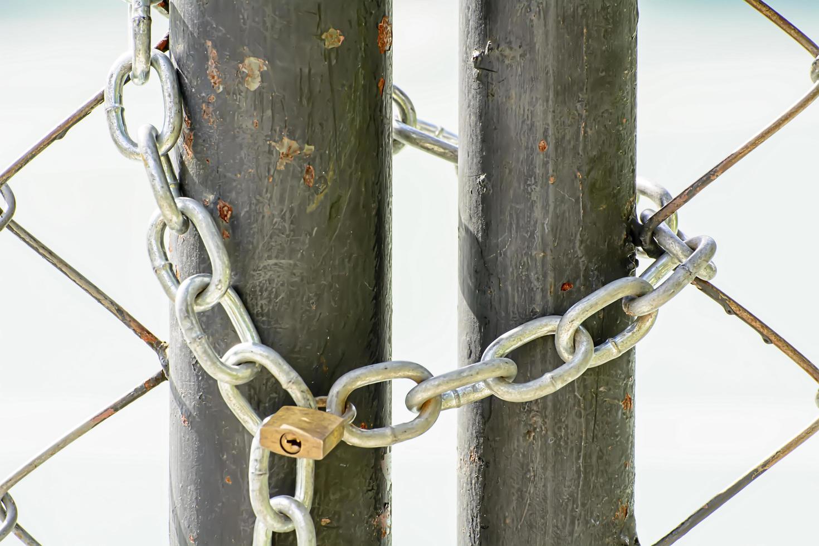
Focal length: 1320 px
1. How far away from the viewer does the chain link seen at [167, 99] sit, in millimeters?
401 mm
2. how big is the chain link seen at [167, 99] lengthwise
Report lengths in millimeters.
33 mm
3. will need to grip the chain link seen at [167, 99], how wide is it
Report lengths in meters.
0.023 m
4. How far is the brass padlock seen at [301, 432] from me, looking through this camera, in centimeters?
37.8 cm
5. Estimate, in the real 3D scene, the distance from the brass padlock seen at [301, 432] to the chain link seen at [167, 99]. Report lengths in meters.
0.109 m
